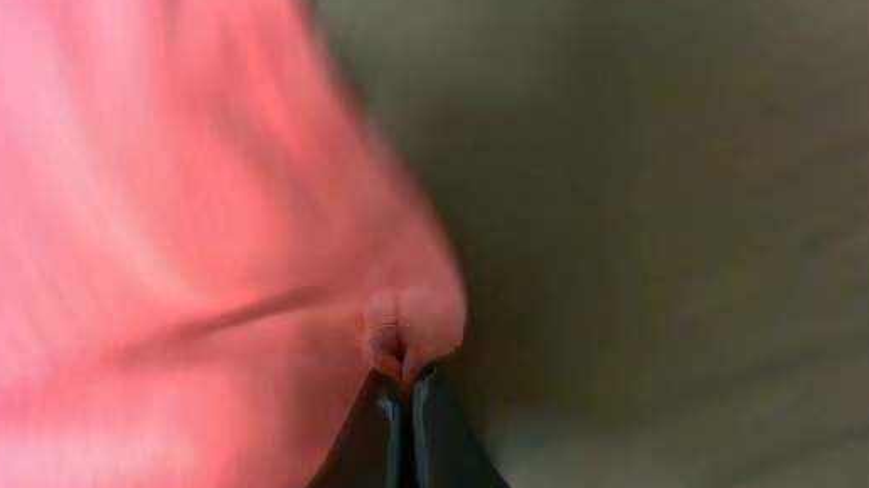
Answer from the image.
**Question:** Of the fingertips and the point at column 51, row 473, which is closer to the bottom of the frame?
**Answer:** the point at column 51, row 473

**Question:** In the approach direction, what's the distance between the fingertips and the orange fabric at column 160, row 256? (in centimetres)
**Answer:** 5.3

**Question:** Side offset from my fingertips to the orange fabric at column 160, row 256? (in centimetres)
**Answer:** left: 6.4

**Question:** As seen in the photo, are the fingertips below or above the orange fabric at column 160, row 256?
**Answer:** below

